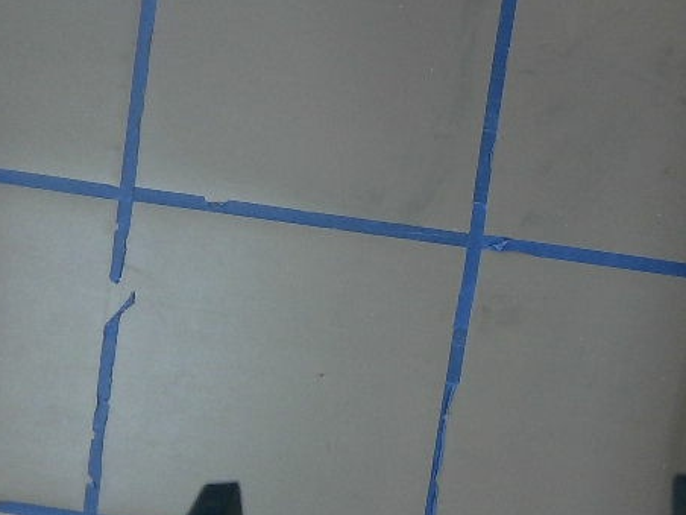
Query: Give me the direct distance from pixel (340, 398) to pixel (167, 348). In centimeters, please. Digits only.
Result: 12.6
Query: How far away from the viewer does pixel (357, 312) sit in centimeters? Digits only.
Result: 49.2
Query: What's the depth of pixel (483, 424) in this frame in centimeters? Digits only.
Result: 49.3
Query: Say how far pixel (53, 451) is from pixel (483, 424). In centimeters, please. Digits only.
Result: 30.5
Query: Find the distance between pixel (357, 312) and pixel (284, 157). In centimeters, please. Digits only.
Result: 11.8
Query: Along the viewing direction, how far away is pixel (53, 451) in centimeters? Digits only.
Result: 52.1
Query: Range to pixel (340, 398) in centimeters? Digits only.
Result: 49.9
Query: Depth estimate for pixel (284, 157), please. In centimeters, please. Digits only.
Result: 48.5
